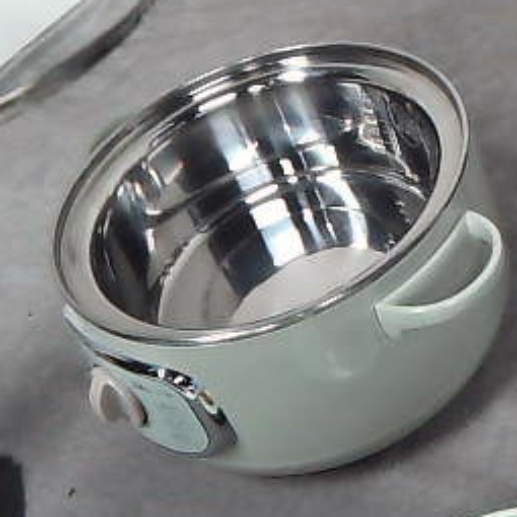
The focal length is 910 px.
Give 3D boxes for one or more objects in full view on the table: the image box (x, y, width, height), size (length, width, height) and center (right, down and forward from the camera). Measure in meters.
- light green electric pot: [55, 45, 452, 429]; [0.228, 0.220, 0.138]; [0.022, 0.009, 0.532] m

